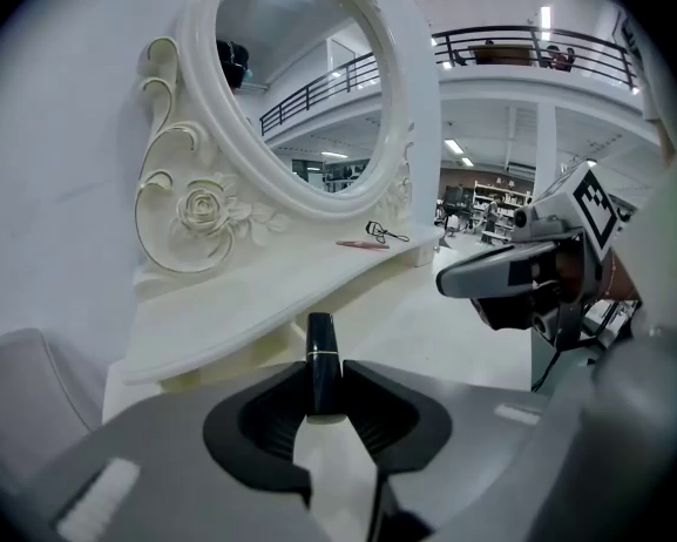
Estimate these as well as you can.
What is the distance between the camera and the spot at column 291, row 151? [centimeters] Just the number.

461.4

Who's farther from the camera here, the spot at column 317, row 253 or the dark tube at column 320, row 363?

spot at column 317, row 253

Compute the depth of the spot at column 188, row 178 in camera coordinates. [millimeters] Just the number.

152

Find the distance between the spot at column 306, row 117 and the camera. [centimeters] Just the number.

344.4

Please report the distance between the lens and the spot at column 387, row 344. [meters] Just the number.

0.238

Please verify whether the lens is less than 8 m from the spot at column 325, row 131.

Yes

